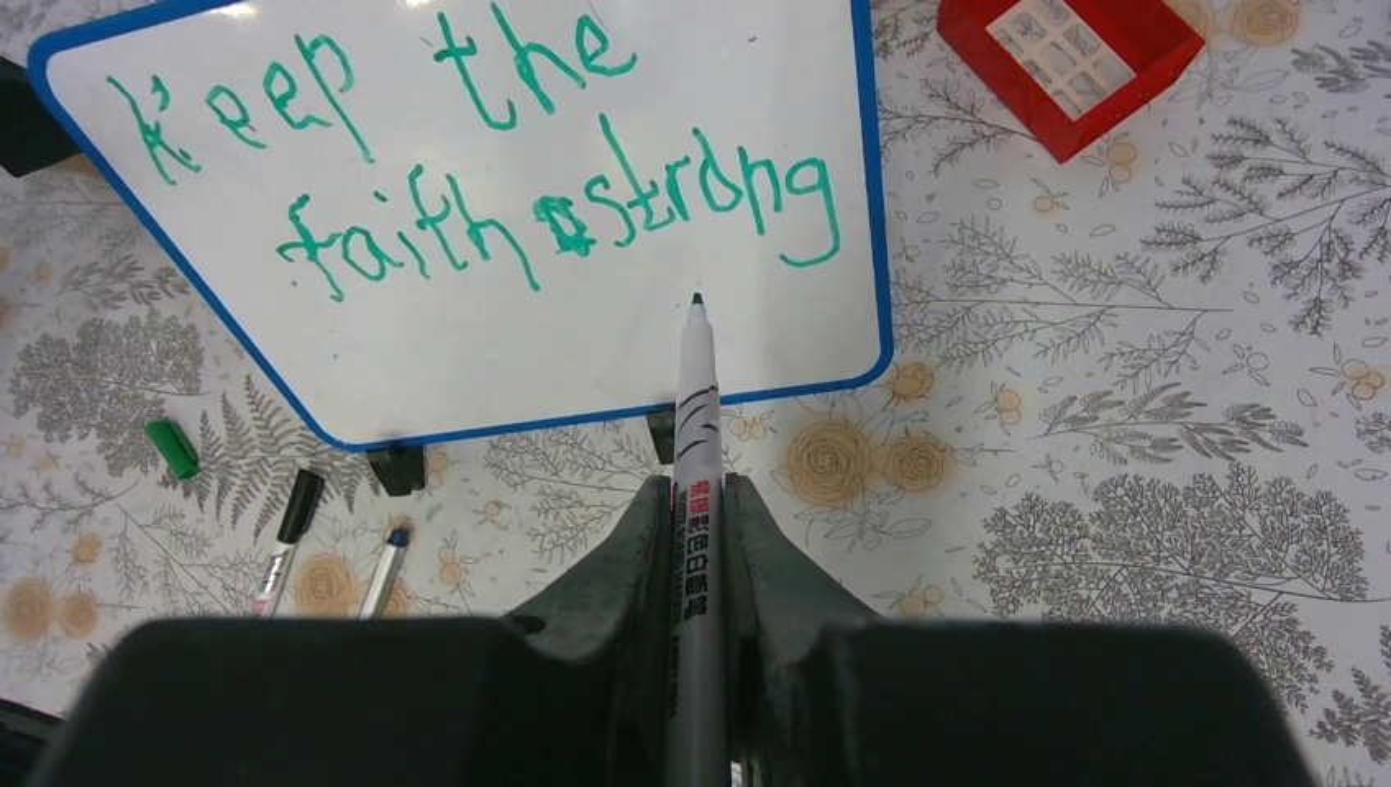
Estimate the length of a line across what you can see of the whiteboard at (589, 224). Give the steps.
True size ≈ 30.3 cm
Edges: (146, 224), (883, 224)
Size in pixels = 883 - 146 = 737 px
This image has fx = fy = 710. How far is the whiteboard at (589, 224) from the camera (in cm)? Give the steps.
Distance = focal length × true size / size in pixels = 710 × 30.3 / 737 = 29.2 cm
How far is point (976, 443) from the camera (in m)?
0.334
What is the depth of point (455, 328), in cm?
32.2
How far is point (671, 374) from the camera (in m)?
0.333
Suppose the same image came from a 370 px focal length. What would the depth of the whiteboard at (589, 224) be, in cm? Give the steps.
Distance = focal length × true size / size in pixels = 370 × 30.3 / 737 = 15.2 cm
